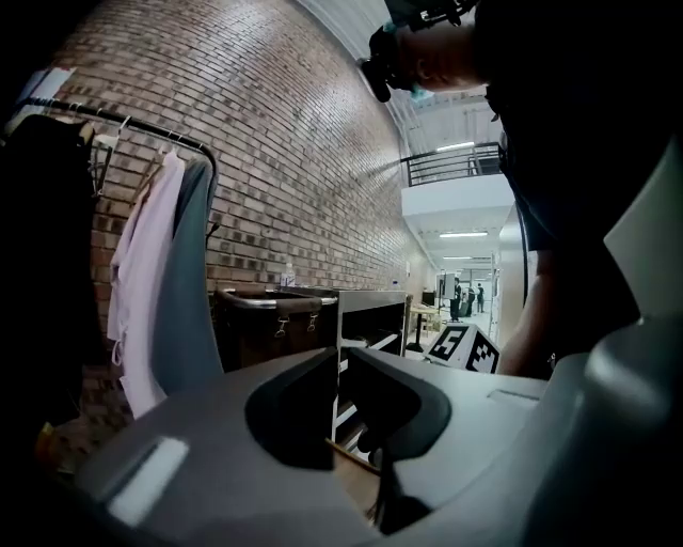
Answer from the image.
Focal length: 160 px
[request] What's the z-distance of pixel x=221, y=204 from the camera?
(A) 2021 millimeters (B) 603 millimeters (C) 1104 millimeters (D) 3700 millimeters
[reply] B
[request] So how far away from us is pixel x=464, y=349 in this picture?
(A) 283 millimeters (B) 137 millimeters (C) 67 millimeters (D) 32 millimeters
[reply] B
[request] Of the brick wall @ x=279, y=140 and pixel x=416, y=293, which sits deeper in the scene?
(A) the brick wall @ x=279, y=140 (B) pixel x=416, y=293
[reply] B
